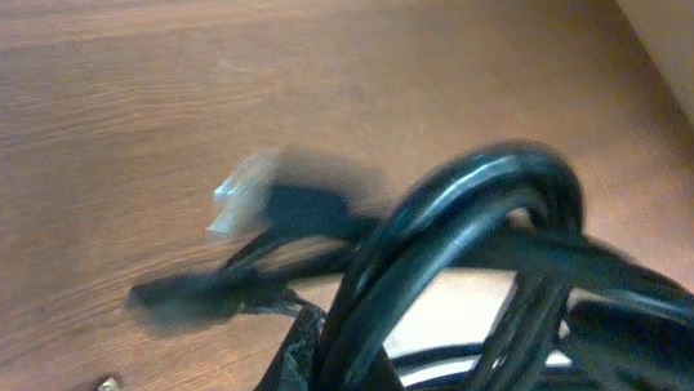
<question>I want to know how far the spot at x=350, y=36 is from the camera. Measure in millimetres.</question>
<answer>516 millimetres</answer>
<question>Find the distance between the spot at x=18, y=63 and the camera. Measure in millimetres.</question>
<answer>379 millimetres</answer>
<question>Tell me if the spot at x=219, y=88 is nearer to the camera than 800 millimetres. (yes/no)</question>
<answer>Yes</answer>
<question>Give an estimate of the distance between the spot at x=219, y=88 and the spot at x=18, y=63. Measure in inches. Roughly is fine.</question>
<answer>7 inches</answer>
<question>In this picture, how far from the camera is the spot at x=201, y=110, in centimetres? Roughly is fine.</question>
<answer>42 centimetres</answer>
